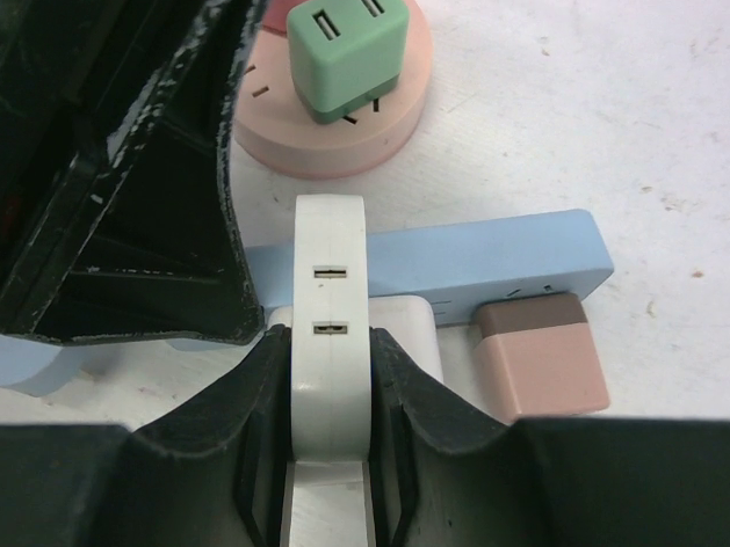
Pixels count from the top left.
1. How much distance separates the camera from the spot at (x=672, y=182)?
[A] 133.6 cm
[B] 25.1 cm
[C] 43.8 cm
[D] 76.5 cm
[B]
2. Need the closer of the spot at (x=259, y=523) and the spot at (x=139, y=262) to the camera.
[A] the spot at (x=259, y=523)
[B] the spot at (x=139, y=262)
[A]
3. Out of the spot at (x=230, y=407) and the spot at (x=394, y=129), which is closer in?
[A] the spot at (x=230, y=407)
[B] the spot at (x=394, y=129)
[A]
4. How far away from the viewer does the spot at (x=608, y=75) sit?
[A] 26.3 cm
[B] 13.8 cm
[A]
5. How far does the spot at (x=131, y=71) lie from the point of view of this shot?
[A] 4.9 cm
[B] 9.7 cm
[B]
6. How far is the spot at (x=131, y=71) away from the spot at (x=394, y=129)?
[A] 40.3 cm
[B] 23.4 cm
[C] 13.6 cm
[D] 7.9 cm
[C]
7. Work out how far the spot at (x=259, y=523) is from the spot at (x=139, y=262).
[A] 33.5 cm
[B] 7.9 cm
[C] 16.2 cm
[B]
